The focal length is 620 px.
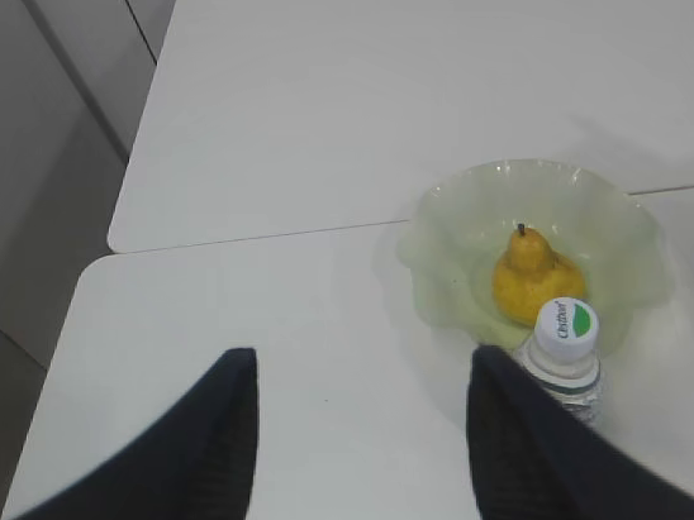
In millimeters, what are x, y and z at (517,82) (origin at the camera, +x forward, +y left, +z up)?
(746, -206, 215)

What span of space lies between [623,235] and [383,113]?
32.9 cm

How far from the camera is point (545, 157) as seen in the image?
664mm

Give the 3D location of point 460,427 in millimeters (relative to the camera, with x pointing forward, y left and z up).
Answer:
(498, -89, -131)

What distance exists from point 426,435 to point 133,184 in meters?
0.46

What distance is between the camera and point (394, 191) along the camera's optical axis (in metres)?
0.67

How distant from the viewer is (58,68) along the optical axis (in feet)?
3.73

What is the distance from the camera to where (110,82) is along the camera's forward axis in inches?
47.53

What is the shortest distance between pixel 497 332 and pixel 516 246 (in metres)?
0.09

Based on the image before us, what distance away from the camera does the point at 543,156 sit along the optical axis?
0.67 metres

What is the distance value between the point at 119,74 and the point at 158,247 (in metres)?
0.67

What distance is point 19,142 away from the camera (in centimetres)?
108.2

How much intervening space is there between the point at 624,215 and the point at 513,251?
4.76 inches

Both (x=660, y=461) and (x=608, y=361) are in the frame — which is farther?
(x=608, y=361)

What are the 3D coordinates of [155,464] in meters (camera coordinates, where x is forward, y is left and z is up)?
(0.080, 0.024, -0.026)

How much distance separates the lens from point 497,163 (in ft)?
1.97

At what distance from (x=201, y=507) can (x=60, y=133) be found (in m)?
1.23

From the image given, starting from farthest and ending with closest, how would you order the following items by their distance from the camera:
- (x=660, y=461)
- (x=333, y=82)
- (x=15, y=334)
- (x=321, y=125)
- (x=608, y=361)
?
(x=15, y=334) → (x=333, y=82) → (x=321, y=125) → (x=608, y=361) → (x=660, y=461)

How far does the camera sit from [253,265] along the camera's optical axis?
24.91 inches

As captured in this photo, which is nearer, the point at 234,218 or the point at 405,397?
the point at 405,397

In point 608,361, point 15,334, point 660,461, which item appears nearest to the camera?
point 660,461

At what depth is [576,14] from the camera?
2.664 feet
